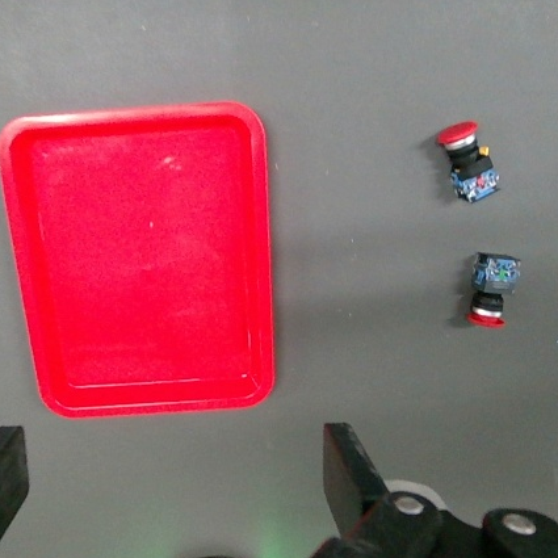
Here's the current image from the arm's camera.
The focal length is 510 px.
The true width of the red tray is 10.5 inches.
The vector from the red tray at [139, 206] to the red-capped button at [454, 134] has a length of 12.8 inches.
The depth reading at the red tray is 21.1 inches.
